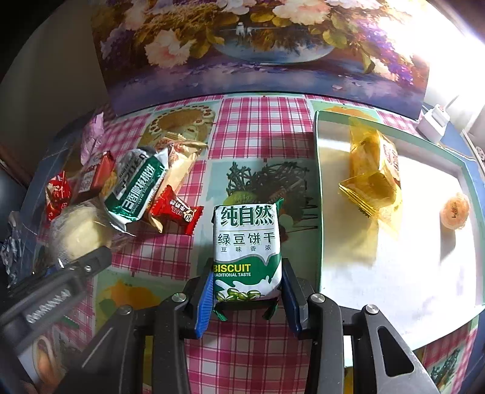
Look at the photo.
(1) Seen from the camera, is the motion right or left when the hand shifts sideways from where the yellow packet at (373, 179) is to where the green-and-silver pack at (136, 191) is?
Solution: Left.
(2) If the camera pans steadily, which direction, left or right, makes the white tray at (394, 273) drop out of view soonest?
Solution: Left.
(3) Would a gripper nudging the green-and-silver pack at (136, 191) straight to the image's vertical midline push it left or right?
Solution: Right.
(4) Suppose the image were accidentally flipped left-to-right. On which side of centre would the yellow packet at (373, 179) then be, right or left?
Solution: Left.
